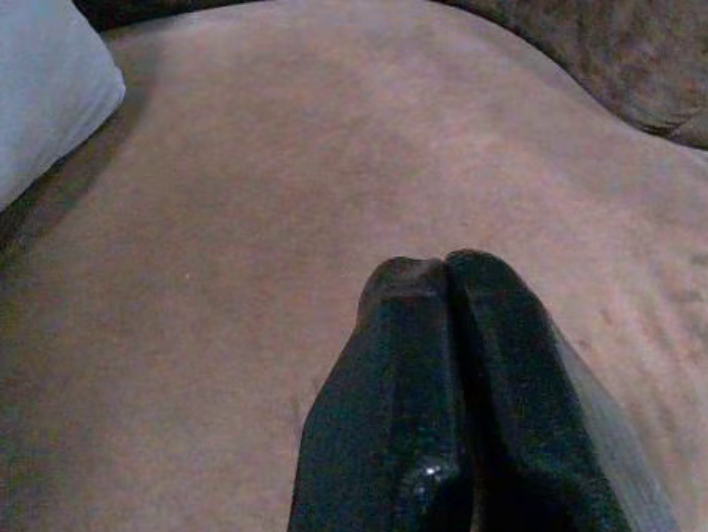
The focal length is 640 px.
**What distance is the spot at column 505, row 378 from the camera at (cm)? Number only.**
6.6

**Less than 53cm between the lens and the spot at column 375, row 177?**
yes

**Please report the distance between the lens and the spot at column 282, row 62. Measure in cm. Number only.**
47.8

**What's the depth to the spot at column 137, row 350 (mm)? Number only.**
362

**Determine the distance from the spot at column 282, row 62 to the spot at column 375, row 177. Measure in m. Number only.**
0.140

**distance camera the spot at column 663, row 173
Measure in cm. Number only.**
40.2

